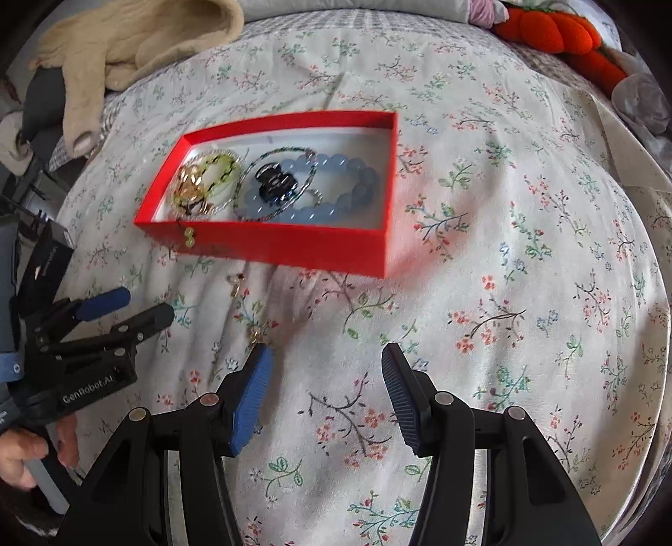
Q1. At what distance from the camera does the black hair clip at (275, 184) appear?
A: 7.4 cm B: 2.2 cm C: 4.0 cm D: 13.7 cm
A1. D

Q2. Now find how far the black hair clip at (275, 184) is from the flowered bedspread at (525, 260).
A: 83.0 cm B: 17.8 cm C: 179.2 cm D: 38.4 cm
A2. B

Q3. I'd like to know which is nearer the camera: the point at (513, 166) or the red box at (294, 247).
A: the red box at (294, 247) B: the point at (513, 166)
A3. A

